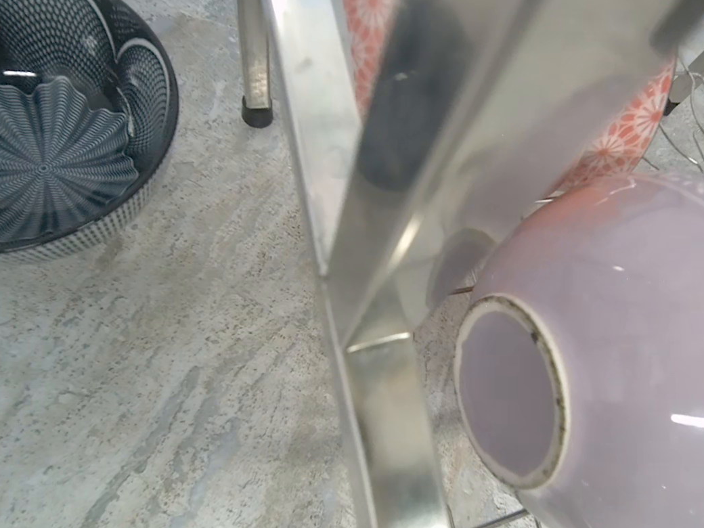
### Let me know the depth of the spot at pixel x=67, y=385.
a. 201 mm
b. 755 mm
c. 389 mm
a

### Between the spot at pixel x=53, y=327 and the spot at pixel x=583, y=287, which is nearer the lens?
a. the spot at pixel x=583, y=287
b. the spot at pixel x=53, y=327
a

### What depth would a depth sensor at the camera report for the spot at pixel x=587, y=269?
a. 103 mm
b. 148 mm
a

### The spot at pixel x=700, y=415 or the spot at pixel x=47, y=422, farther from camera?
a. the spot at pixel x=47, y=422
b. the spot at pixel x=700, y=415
a

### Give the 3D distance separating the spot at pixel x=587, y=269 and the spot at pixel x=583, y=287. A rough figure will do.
5 mm

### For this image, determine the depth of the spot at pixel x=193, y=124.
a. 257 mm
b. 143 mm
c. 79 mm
a

